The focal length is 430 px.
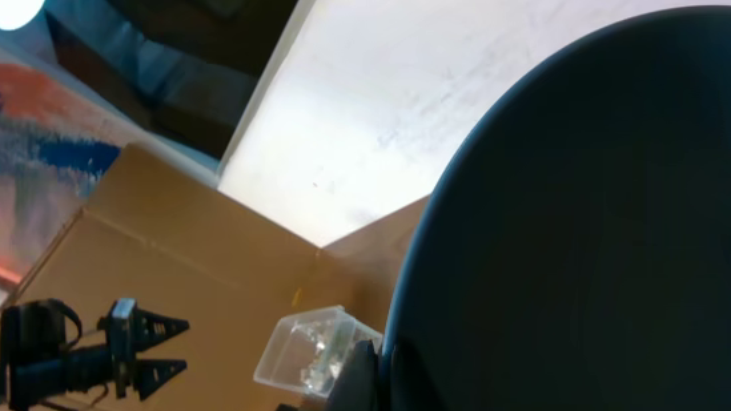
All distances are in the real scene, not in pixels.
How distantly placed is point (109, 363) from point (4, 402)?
0.112 m

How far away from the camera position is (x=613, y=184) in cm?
13.6

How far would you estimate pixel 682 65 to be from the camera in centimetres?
12.6

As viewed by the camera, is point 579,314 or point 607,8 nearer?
point 579,314

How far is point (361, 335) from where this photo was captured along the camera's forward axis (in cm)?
64.0

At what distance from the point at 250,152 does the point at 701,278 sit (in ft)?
3.038

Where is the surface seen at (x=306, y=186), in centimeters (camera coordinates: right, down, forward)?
(-13.7, -4.3, 101.8)

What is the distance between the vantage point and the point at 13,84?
41.99 inches

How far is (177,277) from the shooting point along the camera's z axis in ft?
3.739

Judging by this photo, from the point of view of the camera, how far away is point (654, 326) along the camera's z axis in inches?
5.46

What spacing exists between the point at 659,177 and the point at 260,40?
693mm

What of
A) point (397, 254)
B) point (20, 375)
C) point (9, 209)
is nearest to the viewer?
point (20, 375)

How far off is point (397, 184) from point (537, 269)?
0.723 metres

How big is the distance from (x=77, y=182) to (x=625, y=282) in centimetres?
124.5

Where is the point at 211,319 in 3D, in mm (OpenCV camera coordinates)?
(-412, 306, 1150)

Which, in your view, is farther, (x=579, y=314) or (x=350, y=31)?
(x=350, y=31)

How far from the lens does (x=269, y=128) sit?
2.832 ft

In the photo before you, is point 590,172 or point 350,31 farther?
point 350,31

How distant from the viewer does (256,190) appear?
3.788 ft

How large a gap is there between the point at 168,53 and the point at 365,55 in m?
0.492

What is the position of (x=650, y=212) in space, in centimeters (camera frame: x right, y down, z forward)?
(9.4, 0.2, 14.0)

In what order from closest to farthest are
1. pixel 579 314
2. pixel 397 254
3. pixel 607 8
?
pixel 579 314 → pixel 607 8 → pixel 397 254

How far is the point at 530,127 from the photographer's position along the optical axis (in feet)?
0.392
